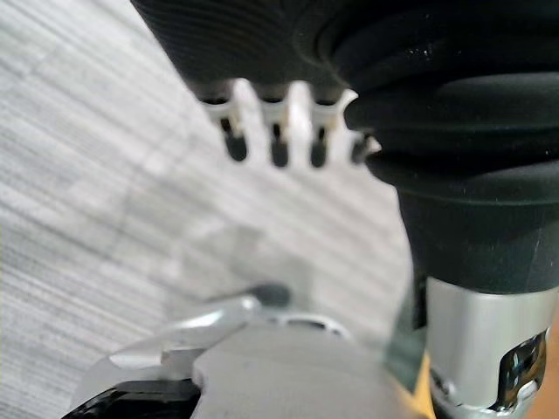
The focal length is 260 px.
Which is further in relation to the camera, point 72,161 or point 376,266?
point 376,266

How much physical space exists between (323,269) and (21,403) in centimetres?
54.7

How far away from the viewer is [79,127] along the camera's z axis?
477 mm

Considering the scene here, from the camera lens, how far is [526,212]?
9.1 cm

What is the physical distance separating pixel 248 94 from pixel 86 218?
0.41 meters

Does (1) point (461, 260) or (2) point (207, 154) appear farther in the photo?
(2) point (207, 154)

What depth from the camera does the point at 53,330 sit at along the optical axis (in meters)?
0.41

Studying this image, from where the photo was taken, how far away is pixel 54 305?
422 mm

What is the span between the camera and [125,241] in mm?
472

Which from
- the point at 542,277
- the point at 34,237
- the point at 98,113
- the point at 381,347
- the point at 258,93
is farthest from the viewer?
the point at 381,347

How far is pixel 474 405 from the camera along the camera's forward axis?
131mm

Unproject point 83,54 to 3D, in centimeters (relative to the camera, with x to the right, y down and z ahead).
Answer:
(-38.8, -30.7, 49.9)

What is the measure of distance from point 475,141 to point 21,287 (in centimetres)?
59.6

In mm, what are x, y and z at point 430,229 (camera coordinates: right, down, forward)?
(59, 5, 110)

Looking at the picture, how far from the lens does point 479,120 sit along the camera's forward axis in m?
0.07

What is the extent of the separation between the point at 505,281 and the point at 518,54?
81 millimetres

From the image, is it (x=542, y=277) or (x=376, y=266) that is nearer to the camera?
(x=542, y=277)

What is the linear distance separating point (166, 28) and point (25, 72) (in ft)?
1.88

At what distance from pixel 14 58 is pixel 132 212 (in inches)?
13.37

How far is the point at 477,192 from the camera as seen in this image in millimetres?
83

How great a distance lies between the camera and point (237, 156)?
23.7cm

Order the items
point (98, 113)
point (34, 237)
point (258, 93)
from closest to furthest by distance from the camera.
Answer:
point (258, 93) < point (34, 237) < point (98, 113)

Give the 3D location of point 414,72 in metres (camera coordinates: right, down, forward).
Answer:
(0.038, -0.044, 0.081)
